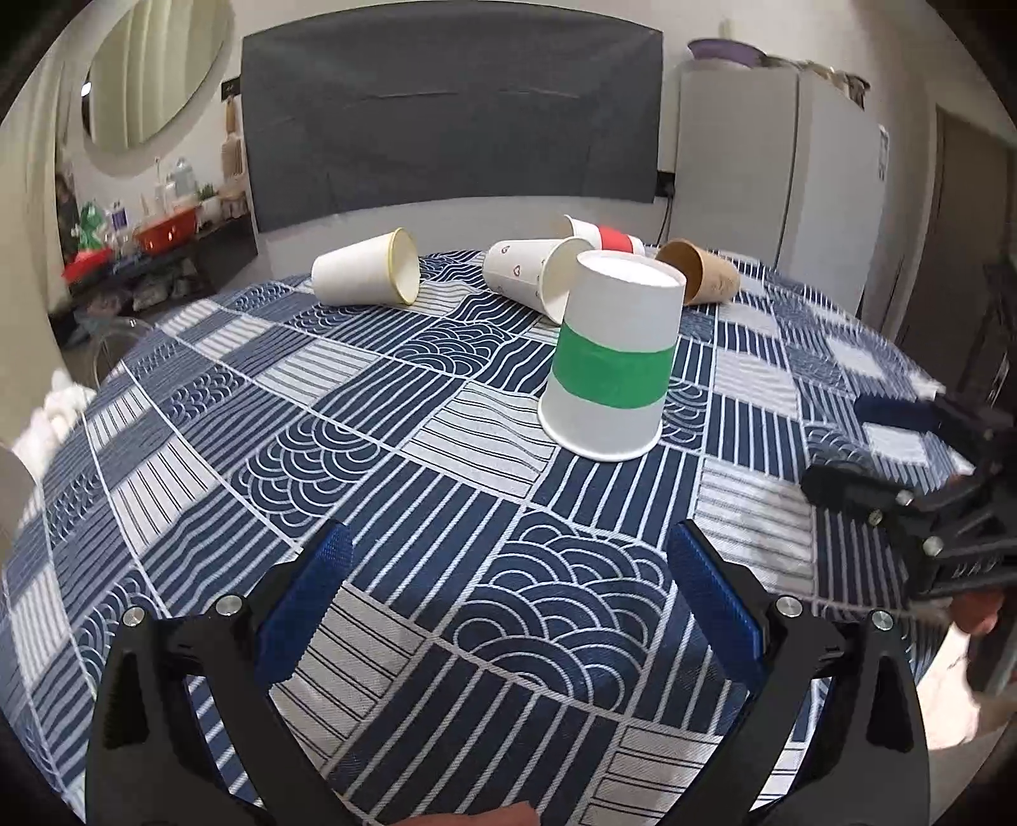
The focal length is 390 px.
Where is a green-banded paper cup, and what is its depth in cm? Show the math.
Position in the image: (602, 403)
Edges: (558, 342), (670, 372)
Size in the image = sqrt((670 - 558)**2 + (372 - 342)**2) = 116 px
Real size ~ 5.6 cm
Distance from the camera = focal length * real size / size in the image = 390 * 5.6 / 116 = 18.8 cm
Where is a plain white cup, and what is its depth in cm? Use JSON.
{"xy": [375, 270], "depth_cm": 30.6}
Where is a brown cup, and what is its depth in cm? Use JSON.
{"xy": [711, 276], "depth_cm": 33.1}
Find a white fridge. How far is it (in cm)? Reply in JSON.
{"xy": [778, 164], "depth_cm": 60.4}
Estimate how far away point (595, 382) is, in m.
0.177
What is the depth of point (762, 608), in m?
0.065
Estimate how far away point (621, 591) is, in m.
0.139
